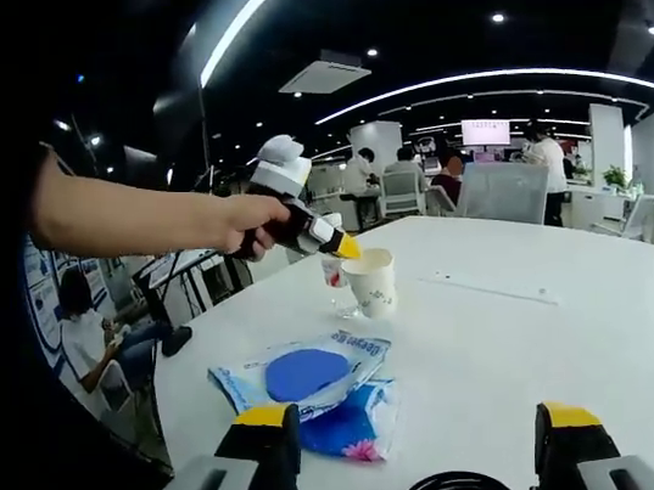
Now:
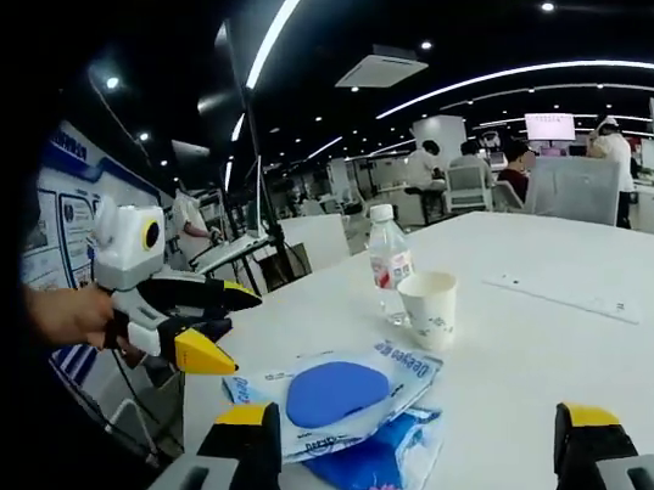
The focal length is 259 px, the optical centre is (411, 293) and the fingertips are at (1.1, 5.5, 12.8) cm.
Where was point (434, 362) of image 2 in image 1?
[384, 343]
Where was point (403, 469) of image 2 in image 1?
[373, 425]
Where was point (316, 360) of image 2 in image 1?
[284, 350]
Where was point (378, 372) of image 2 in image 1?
[338, 355]
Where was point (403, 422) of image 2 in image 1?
[366, 389]
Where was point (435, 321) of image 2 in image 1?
[374, 294]
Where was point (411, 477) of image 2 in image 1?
[380, 430]
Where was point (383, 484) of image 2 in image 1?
[357, 440]
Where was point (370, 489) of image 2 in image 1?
[347, 445]
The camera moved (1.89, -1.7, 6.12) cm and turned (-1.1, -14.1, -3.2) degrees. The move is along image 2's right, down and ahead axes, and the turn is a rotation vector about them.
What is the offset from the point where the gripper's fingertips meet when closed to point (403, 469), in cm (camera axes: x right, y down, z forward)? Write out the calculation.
In image 1: (373, 425)
Lens distortion: too large to triangulate
Depth by eye ≈ 16.4 cm
Right of the camera ≈ -0.6 cm
Down from the camera ≈ 13.5 cm
Offset = (right, down, depth) − fingertips = (-0.6, 13.5, 16.4) − (1.1, 5.5, 12.8) = (-1.7, 8.0, 3.6) cm
Would the fingertips close on that exact spot? no
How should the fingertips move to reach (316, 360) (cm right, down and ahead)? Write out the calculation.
In image 1: (284, 350)
Lens distortion: too large to triangulate
Depth by eye ≈ 27.5 cm
Right of the camera ≈ -10.9 cm
Down from the camera ≈ 7.7 cm
Offset = (right, down, depth) − fingertips = (-10.9, 7.7, 27.5) − (1.1, 5.5, 12.8) = (-12.0, 2.2, 14.7) cm
Would the fingertips close on that exact spot? no
